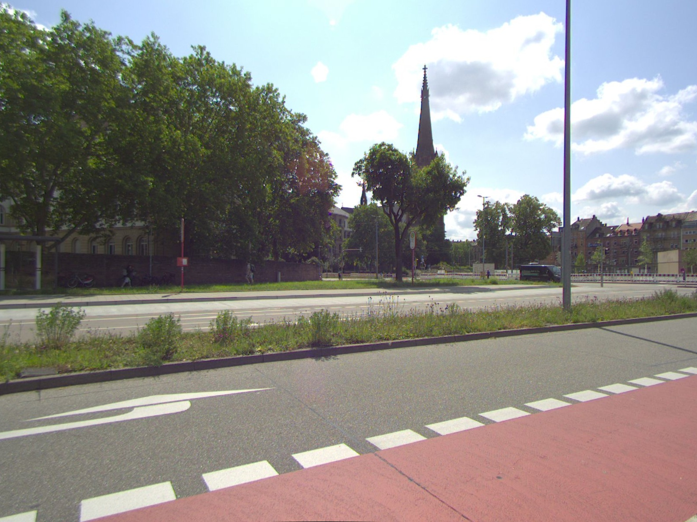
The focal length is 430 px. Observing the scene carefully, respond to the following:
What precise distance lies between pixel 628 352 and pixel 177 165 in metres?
27.3

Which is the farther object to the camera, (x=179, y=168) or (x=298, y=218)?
(x=298, y=218)

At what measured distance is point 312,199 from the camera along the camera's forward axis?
46316 mm

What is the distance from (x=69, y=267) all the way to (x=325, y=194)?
27.0 m

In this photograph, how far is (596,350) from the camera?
7.55 meters

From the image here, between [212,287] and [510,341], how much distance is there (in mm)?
17012

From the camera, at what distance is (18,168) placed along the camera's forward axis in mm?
24504

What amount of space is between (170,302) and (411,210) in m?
21.1

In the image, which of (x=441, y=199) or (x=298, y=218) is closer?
(x=441, y=199)

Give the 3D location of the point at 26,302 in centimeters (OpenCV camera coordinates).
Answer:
(-1197, 147, 1537)

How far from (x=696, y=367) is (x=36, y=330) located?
981 cm

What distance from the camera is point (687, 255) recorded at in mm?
59356

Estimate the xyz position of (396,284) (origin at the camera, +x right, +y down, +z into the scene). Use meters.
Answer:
(3.03, 1.46, 27.54)

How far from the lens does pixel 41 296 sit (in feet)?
55.3

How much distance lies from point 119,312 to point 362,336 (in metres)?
9.53

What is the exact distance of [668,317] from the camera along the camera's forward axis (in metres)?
12.6

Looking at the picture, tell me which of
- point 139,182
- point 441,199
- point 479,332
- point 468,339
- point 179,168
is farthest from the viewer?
point 441,199

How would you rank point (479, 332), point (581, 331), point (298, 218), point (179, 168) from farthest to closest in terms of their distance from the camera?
point (298, 218), point (179, 168), point (581, 331), point (479, 332)

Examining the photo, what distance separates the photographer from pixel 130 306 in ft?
51.2

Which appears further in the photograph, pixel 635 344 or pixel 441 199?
pixel 441 199

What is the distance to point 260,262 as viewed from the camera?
4142 cm

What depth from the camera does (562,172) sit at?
12493 millimetres

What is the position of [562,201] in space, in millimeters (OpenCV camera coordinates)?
(6009, -1621, 12412)
